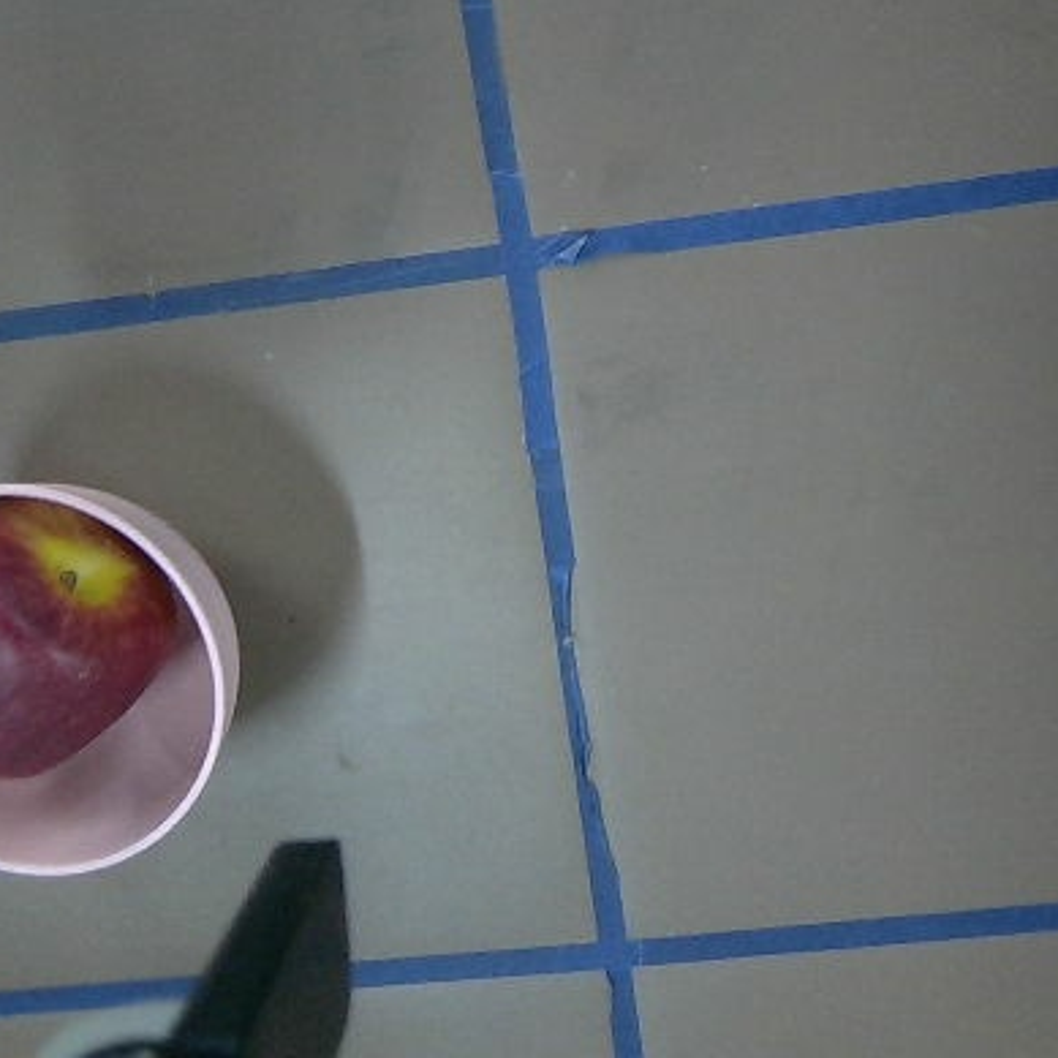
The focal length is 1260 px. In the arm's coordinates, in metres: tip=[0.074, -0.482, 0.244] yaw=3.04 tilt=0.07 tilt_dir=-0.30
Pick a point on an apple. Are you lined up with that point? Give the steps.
Apple: pixel (28, 629)
Going straight down, the gripper lands at: (726, 522)
Gap right in the picture ≈ -0.193 m
Gap up in the picture ≈ -0.016 m
Picture right, in the arm's axes = (cos(yaw), sin(yaw)) = (cos(3.04), sin(3.04)) = (-0.995, 0.101)
Picture up, in the arm's axes = (-sin(yaw), cos(yaw)) = (-0.101, -0.995)
Move = gap right × picture right + gap up × picture up = -0.193 × (-0.995, 0.101) + (-0.016) × (-0.101, -0.995) = (0.194, -0.004) m
Target = tip + move = (0.074, -0.482) + (0.194, -0.004) = (0.268, -0.486) m
Distance to move = √(0.194² + (-0.004)²) = 0.194 m
Lined up (within 0.02 m)? 0.194 ≥ 0.02, so no
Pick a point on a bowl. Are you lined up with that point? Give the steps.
Bowl: pixel (112, 800)
Going straight down, the gripper lands at: (726, 522)
Gap right in the picture ≈ -0.196 m
Gap up in the picture ≈ -0.083 m
Picture right, in the arm's axes = (cos(yaw), sin(yaw)) = (cos(3.04), sin(3.04)) = (-0.995, 0.101)
Picture up, in the arm's axes = (-sin(yaw), cos(yaw)) = (-0.101, -0.995)
Move = gap right × picture right + gap up × picture up = -0.196 × (-0.995, 0.101) + (-0.083) × (-0.101, -0.995) = (0.203, 0.063) m
Target = tip + move = (0.074, -0.482) + (0.203, 0.063) = (0.277, -0.419) m
Distance to move = √(0.203² + 0.063²) = 0.213 m
Lined up (within 0.02 m)? 0.213 ≥ 0.02, so no
